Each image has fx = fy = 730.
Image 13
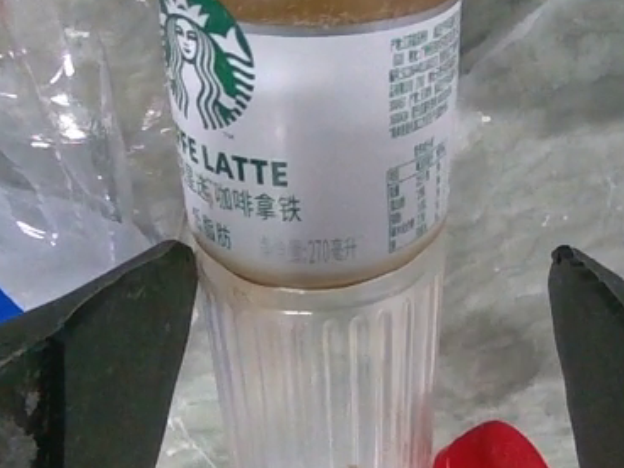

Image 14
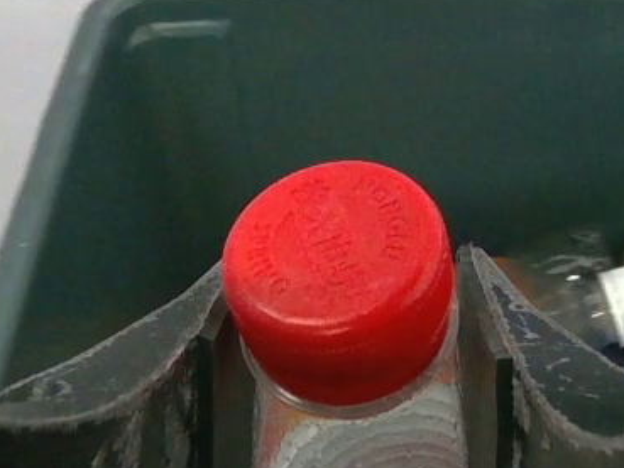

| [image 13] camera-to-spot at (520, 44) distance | 0.155 m. |
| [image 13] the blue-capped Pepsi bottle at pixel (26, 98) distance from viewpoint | 0.174 m. |
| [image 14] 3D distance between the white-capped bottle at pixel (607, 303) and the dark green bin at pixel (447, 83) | 0.113 m. |
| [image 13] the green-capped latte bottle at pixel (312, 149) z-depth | 0.112 m. |
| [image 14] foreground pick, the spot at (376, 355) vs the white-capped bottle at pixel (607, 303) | The spot at (376, 355). |
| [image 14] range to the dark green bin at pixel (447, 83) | 0.302 m. |
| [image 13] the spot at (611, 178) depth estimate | 0.172 m. |
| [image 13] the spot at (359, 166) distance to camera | 0.115 m. |
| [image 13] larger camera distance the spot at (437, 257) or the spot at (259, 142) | The spot at (437, 257). |
